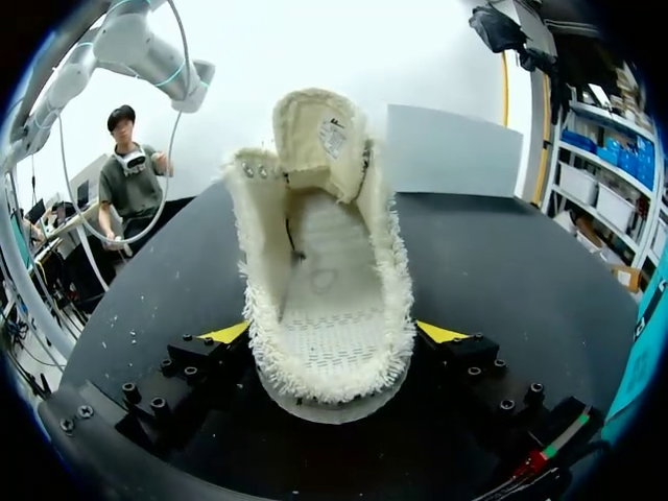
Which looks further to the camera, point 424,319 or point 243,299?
point 243,299

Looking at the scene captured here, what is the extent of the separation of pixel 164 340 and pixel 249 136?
146.2cm

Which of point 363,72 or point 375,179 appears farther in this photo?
point 363,72

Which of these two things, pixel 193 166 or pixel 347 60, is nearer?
pixel 347 60

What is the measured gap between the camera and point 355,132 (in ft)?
0.41

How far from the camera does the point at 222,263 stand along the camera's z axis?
186 mm

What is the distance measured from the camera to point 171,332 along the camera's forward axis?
0.12 meters

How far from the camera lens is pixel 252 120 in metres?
1.19

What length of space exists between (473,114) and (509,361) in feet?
6.31

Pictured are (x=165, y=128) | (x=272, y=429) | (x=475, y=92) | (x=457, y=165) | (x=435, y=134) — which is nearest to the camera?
(x=272, y=429)

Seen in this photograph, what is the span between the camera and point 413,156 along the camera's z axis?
30.4 cm

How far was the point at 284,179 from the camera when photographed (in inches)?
6.64

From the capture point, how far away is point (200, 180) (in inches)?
52.89

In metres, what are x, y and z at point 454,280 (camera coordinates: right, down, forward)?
(0.094, 0.026, 0.156)

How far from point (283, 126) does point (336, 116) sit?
0.130 feet

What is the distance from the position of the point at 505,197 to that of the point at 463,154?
0.468ft

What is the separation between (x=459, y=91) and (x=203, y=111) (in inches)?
73.64

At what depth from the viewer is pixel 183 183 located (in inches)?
51.63

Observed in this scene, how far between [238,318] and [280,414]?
0.236 feet

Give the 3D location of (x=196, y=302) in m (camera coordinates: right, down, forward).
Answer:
(-0.107, 0.042, 0.143)

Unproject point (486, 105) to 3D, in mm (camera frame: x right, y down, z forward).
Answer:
(1258, -1182, 1221)

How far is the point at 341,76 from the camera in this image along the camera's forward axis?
3.679 ft

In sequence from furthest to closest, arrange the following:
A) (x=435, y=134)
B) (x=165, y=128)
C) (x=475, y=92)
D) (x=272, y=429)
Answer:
1. (x=475, y=92)
2. (x=165, y=128)
3. (x=435, y=134)
4. (x=272, y=429)
